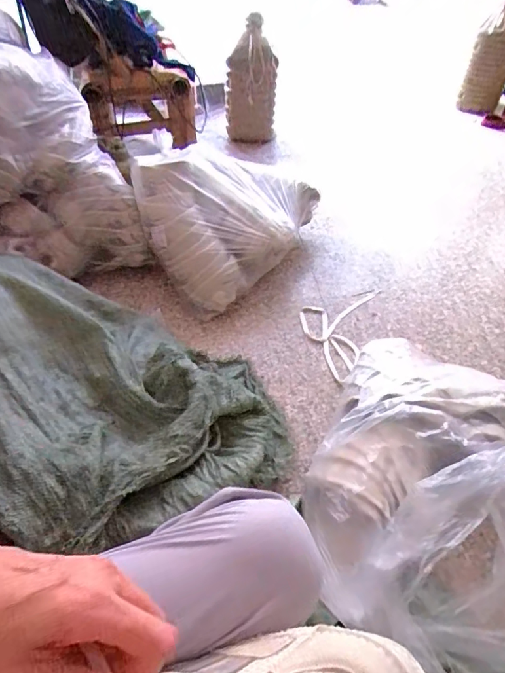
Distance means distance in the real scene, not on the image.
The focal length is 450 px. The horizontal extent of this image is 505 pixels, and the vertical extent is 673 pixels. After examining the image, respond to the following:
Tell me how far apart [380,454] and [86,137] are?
3.148ft

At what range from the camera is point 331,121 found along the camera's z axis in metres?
1.724

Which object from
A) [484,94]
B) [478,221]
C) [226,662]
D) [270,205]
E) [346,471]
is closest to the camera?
[226,662]

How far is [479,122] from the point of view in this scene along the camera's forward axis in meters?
1.884

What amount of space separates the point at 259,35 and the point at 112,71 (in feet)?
2.110

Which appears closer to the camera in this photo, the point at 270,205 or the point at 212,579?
the point at 212,579

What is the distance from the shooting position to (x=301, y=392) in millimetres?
976

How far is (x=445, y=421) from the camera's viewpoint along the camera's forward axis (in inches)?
26.31

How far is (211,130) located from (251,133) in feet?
0.506

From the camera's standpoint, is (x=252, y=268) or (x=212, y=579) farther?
(x=252, y=268)

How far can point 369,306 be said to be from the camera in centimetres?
114.4

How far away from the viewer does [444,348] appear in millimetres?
1055

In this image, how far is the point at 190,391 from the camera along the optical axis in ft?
2.758

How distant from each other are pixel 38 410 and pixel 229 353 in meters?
0.420

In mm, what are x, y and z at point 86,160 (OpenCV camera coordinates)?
(-393, -417, 1066)

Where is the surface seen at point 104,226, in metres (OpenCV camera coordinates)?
(-0.361, -0.269, 1.100)

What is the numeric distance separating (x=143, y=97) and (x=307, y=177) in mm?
581

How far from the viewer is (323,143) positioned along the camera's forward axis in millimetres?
1731

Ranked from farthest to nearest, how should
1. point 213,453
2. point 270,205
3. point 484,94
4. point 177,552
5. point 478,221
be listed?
1. point 484,94
2. point 478,221
3. point 270,205
4. point 213,453
5. point 177,552

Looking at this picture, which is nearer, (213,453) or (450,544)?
(450,544)

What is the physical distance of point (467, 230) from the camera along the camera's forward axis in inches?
53.74

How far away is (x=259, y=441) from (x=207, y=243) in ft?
1.628

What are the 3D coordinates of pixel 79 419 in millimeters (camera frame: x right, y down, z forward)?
(-313, 150, 815)
